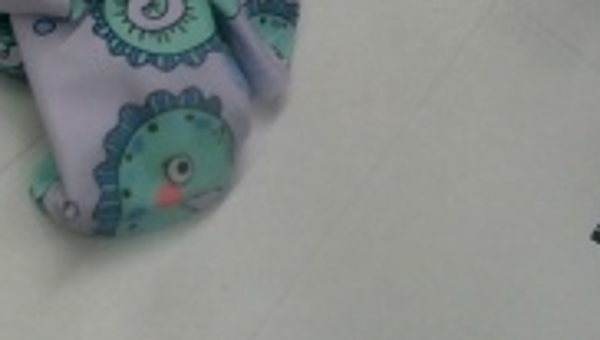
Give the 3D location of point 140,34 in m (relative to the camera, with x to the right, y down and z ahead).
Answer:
(-0.047, -0.040, 0.206)

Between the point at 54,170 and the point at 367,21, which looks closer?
the point at 54,170

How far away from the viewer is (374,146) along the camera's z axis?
0.273m

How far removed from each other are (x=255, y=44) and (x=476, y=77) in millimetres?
113

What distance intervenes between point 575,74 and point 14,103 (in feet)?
0.800

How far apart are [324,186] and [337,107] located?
0.037 meters

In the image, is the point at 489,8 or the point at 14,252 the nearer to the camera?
the point at 14,252

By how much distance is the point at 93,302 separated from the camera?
203 mm

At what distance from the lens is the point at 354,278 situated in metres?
0.241

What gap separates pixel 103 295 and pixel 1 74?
8.4 centimetres

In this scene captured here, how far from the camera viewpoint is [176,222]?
22.3 cm

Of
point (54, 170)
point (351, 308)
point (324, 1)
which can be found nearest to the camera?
point (54, 170)

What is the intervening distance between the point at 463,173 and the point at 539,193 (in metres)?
0.033

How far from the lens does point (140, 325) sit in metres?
0.205

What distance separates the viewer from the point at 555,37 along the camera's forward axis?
0.346 meters

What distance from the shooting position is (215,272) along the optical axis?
223mm

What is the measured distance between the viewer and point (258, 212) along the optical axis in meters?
0.240

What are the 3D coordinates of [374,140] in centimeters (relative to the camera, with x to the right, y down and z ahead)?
(2.7, -1.1, 27.4)

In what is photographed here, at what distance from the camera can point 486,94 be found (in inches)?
12.19

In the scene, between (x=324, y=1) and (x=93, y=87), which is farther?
(x=324, y=1)

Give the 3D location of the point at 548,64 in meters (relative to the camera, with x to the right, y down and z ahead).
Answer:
(0.109, -0.047, 0.335)

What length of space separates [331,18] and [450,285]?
11.8cm

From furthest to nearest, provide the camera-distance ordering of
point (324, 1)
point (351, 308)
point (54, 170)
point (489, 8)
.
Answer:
point (489, 8), point (324, 1), point (351, 308), point (54, 170)
